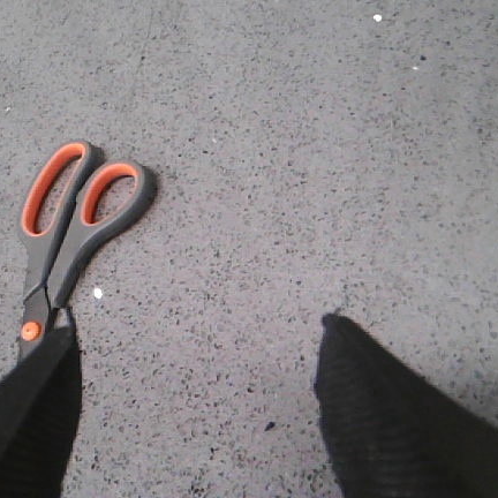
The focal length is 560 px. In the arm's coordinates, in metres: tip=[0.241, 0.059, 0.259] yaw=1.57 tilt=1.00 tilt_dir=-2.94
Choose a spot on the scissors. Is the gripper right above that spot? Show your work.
Scissors: at (61, 249)
Going straight down, the gripper lands at: (318, 477)
Error right in the image: about -0.120 m
Error up in the image: about 0.121 m
Image right, in the arm's axes = (cos(yaw), sin(yaw)) = (cos(1.57), sin(1.57)) = (0.001, 1.000)
Image up, in the arm's axes = (-sin(yaw), cos(yaw)) = (-1.000, 0.001)
Move = error right * image right + error up * image up = -0.120 * (0.001, 1.000) + 0.121 * (-1.000, 0.001) = (-0.121, -0.120) m
Goal = tip + move = (0.241, 0.059) + (-0.121, -0.120) = (0.120, -0.061) m
Length of the move = sqrt((-0.121)^2 + (-0.120)^2) = 0.170 m
Lined up (within 0.02 m)? 0.170 >= 0.02, so no
